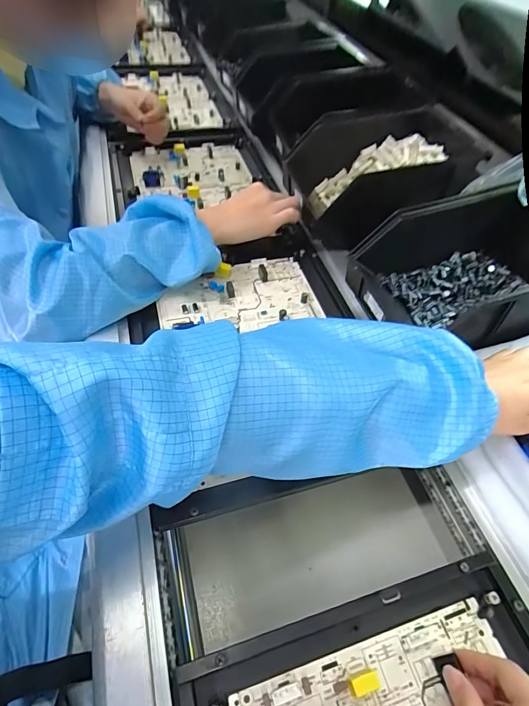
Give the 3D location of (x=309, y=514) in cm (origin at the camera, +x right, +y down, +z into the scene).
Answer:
(5.1, 18.2, 42.8)

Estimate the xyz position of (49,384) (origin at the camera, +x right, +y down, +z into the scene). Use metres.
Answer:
(-0.095, 0.014, 0.168)

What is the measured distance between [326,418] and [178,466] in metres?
0.100

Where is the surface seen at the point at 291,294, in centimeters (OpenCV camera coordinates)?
(3.6, -7.6, 49.6)

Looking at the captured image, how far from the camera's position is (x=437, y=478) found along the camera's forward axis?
0.369 metres

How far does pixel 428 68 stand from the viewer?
1.218m

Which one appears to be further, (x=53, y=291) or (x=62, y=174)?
(x=62, y=174)

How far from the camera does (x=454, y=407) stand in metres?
0.281

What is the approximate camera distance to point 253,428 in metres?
0.239

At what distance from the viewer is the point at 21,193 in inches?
19.92

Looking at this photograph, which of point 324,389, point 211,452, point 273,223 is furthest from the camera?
point 273,223

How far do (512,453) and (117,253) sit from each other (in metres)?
0.429

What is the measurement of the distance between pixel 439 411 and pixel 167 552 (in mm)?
261

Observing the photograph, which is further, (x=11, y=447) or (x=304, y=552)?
(x=304, y=552)

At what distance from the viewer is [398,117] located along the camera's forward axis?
1.754 feet

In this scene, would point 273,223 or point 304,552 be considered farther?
point 273,223

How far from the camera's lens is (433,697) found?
26.5 centimetres

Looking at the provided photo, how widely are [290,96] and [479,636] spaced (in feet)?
2.415

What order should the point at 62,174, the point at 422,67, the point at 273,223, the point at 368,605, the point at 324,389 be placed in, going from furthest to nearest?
the point at 422,67 → the point at 62,174 → the point at 273,223 → the point at 368,605 → the point at 324,389

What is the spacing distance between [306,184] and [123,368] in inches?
20.37

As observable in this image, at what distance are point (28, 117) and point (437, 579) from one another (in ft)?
2.139

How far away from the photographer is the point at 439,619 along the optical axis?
29.2 centimetres

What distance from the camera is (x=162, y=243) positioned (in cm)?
44.7
